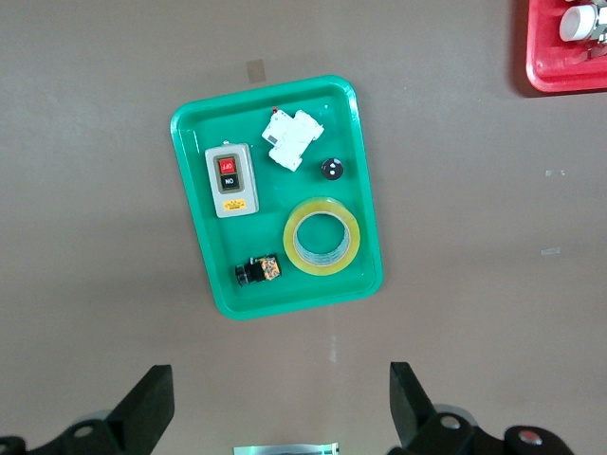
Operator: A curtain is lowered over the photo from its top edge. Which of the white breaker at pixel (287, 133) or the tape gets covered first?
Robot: the white breaker
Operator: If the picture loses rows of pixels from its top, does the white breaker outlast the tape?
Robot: no
